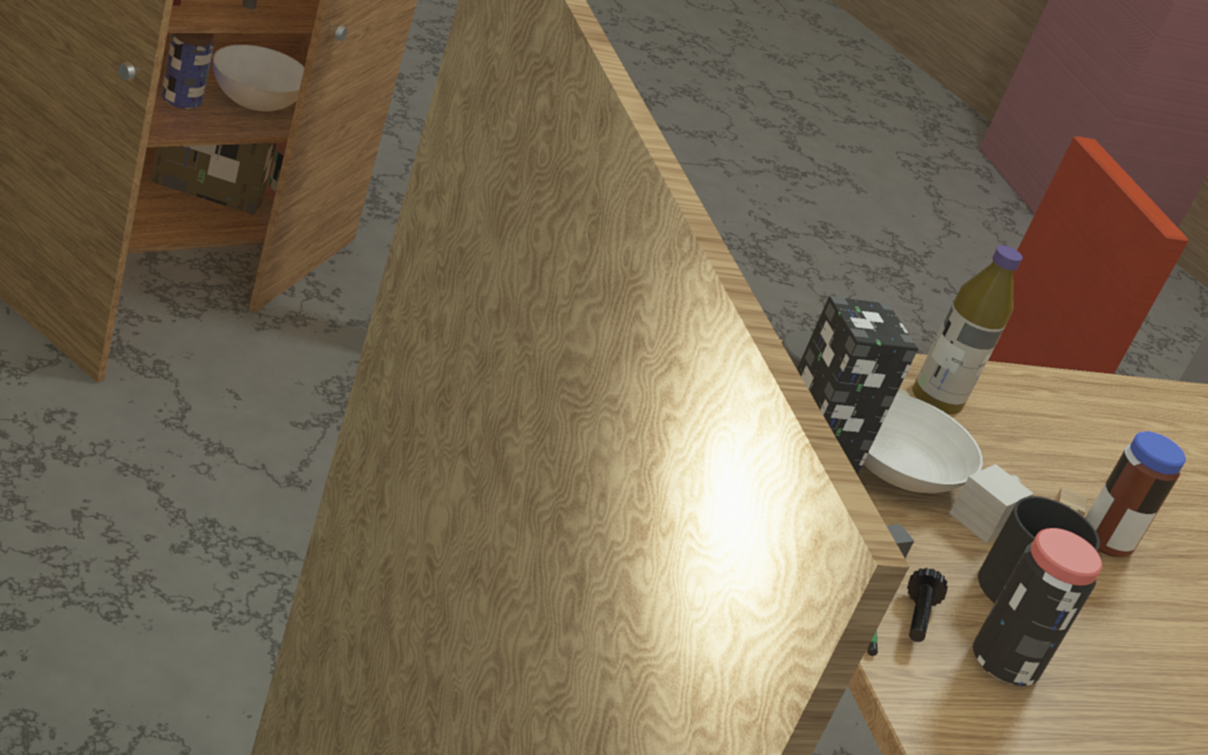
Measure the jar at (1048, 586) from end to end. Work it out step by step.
Actual size: about 15.4 cm
Endpoints: (994, 676), (1078, 537)
Size in pixels = sqrt((1078 - 994)^2 + (676 - 537)^2) = 162 px
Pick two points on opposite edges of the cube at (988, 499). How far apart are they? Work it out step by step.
Actual size: about 7.1 cm
Endpoints: (967, 526), (1009, 474)
Size in pixels = sqrt((1009 - 967)^2 + (526 - 474)^2) = 67 px
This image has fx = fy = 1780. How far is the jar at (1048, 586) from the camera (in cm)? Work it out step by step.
Distance = focal length * actual size / size in pixels = 1780 * 15.4 / 162 = 169.2 cm
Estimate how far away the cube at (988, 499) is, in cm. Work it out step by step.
Distance = focal length * actual size / size in pixels = 1780 * 7.1 / 67 = 188.6 cm
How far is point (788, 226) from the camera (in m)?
4.14
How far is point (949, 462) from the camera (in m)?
1.94
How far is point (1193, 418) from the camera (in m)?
2.23
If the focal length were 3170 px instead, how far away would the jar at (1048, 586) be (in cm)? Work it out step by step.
Distance = focal length * actual size / size in pixels = 3170 * 15.4 / 162 = 301.3 cm
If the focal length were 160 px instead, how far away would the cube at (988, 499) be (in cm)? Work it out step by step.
Distance = focal length * actual size / size in pixels = 160 * 7.1 / 67 = 17.0 cm
